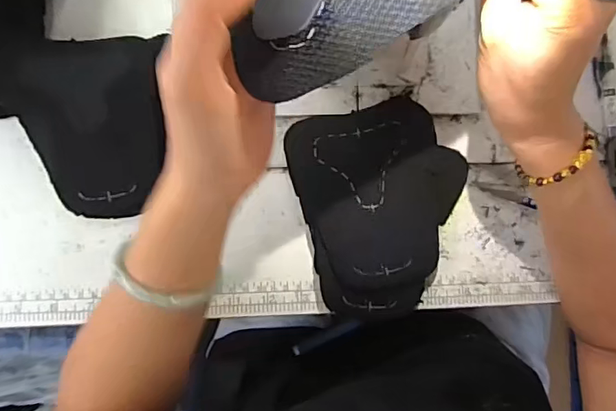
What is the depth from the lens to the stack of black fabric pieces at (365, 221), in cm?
38.6
